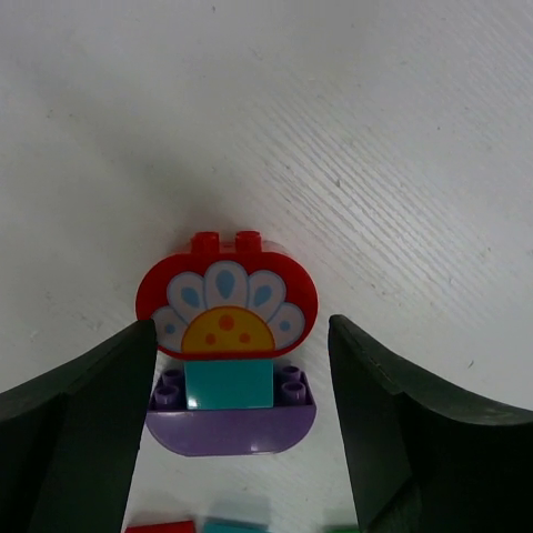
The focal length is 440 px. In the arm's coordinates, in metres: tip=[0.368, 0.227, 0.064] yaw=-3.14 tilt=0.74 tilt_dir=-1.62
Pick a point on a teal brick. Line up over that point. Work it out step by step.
Teal brick: at (217, 383)
Where the gripper would land: (242, 323)
Error right in the picture ≈ -0.009 m
Error up in the picture ≈ -0.022 m
Picture right, in the arm's axes = (cos(yaw), sin(yaw)) = (cos(-3.14), sin(-3.14)) = (-1.000, -0.002)
Picture up, in the arm's axes = (-sin(yaw), cos(yaw)) = (0.002, -1.000)
Move = error right * picture right + error up * picture up = -0.009 * (-1.000, -0.002) + (-0.022) * (0.002, -1.000) = (0.009, 0.022) m
Goal = tip + move = (0.368, 0.227) + (0.009, 0.022) = (0.377, 0.249) m
Distance to move = sqrt(0.009^2 + 0.022^2) = 0.024 m
Lined up before moving (within 0.02 m)? 0.024 >= 0.02, so no
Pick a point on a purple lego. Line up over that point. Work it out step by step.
Purple lego: at (224, 432)
Where the gripper would land: (242, 323)
Error right in the picture ≈ -0.007 m
Error up in the picture ≈ -0.042 m
Picture right, in the arm's axes = (cos(yaw), sin(yaw)) = (cos(-3.14), sin(-3.14)) = (-1.000, -0.002)
Picture up, in the arm's axes = (-sin(yaw), cos(yaw)) = (0.002, -1.000)
Move = error right * picture right + error up * picture up = -0.007 * (-1.000, -0.002) + (-0.042) * (0.002, -1.000) = (0.007, 0.042) m
Goal = tip + move = (0.368, 0.227) + (0.007, 0.042) = (0.375, 0.269) m
Distance to move = sqrt(0.007^2 + 0.042^2) = 0.043 m
Lined up before moving (within 0.02 m)? 0.043 >= 0.02, so no
